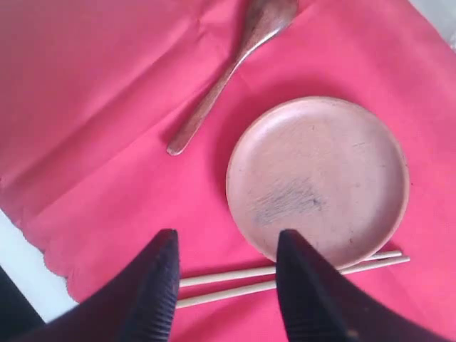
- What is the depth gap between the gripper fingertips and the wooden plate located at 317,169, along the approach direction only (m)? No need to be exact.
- 0.18 meters
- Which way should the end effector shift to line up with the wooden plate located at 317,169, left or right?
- right
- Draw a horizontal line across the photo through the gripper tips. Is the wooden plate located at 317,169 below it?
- no
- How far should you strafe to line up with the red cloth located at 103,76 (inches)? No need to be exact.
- 4 inches to the left
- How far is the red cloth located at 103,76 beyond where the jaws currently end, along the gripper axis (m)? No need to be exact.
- 0.23 meters
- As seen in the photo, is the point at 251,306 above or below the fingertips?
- below
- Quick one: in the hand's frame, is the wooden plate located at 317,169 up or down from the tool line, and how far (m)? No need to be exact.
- 0.04 meters down
